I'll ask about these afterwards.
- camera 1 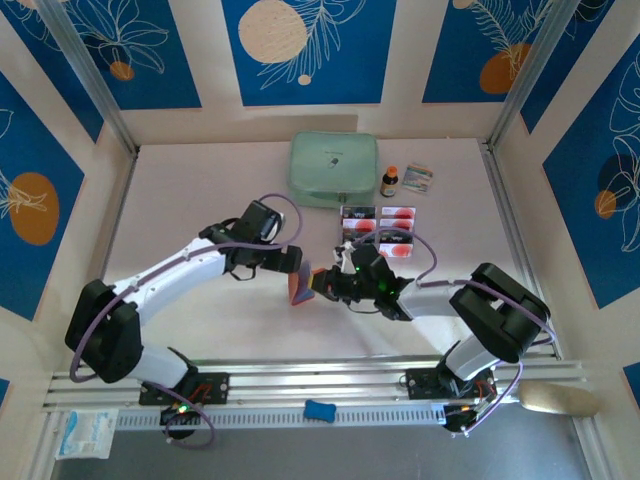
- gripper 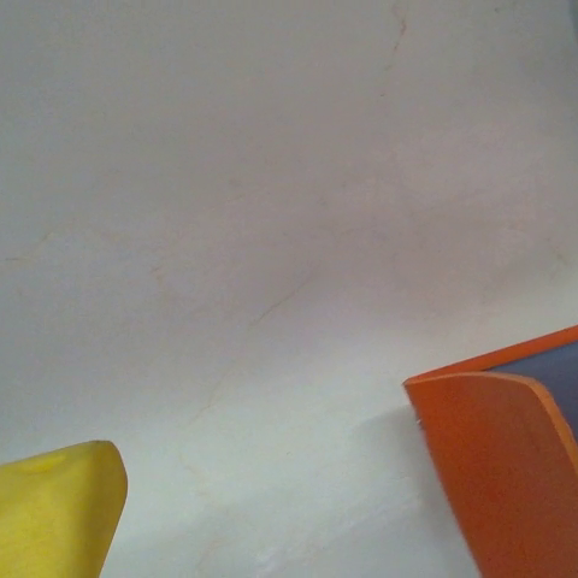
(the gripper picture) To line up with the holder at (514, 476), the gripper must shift right.
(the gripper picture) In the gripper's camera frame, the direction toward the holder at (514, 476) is down.
